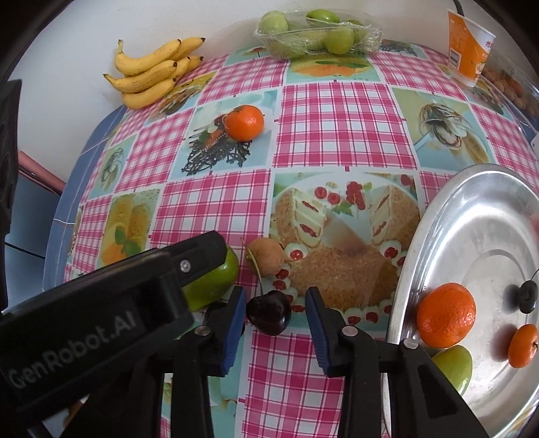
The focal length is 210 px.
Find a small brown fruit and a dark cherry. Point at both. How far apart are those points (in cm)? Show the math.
Small brown fruit: pixel (264, 257), depth ≈ 12.3 cm
Dark cherry: pixel (269, 317), depth ≈ 11.4 cm
Offset in the image plane ≈ 3.4 cm
Depth offset = 12.3 - 11.4 = 0.9 cm
Distance = sqrt(offset in the image plane^2 + depth offset^2) = sqrt(3.4^2 + 0.9^2) = 3.5 cm
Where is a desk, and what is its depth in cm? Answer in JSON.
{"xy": [337, 111], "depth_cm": 16.6}
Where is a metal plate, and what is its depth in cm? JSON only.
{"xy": [438, 216], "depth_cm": 9.1}
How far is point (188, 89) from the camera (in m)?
0.26
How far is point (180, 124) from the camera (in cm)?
22.8
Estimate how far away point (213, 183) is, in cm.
17.8
